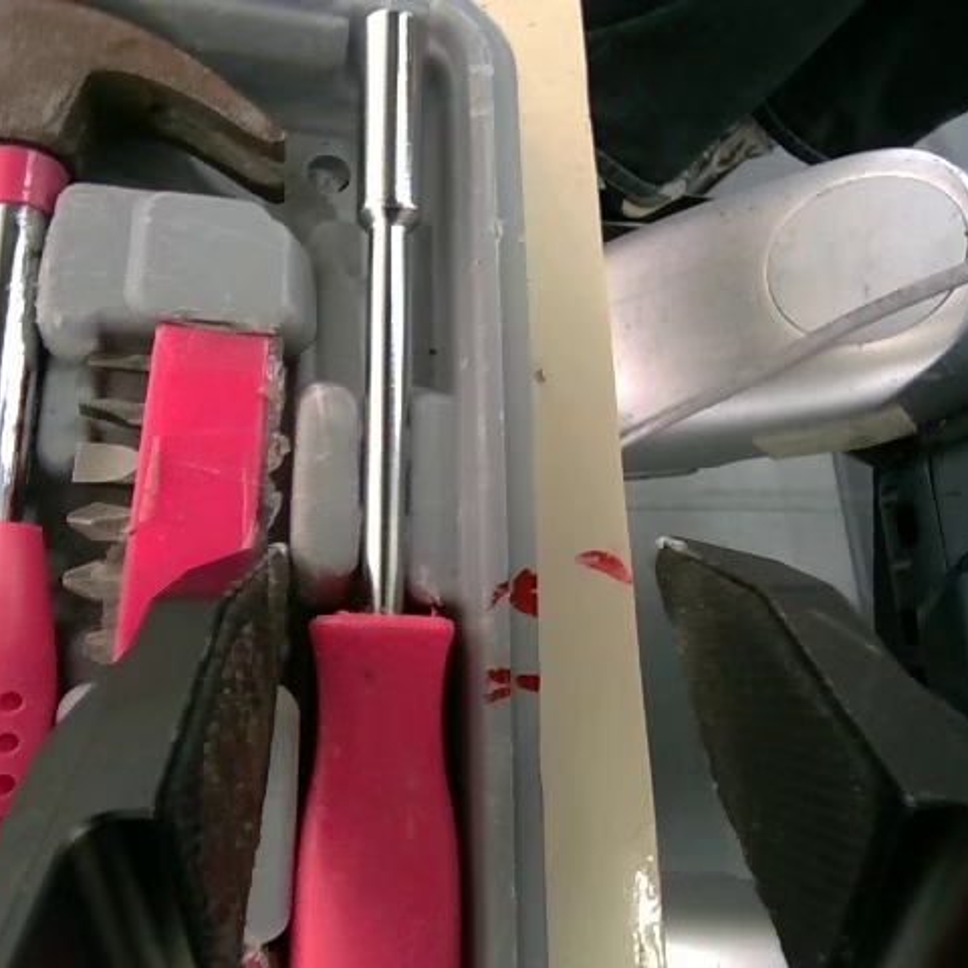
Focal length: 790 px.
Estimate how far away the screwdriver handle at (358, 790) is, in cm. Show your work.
Real size ≈ 1.7 cm
Edge pixels: (309, 790), (448, 790)
Size in pixels = 448 - 309 = 139 px
Distance from the camera = focal length * real size / size in pixels = 790 * 1.7 / 139 = 9.7 cm
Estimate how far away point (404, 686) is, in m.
0.099
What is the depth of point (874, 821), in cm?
6.1
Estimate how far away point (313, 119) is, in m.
0.127
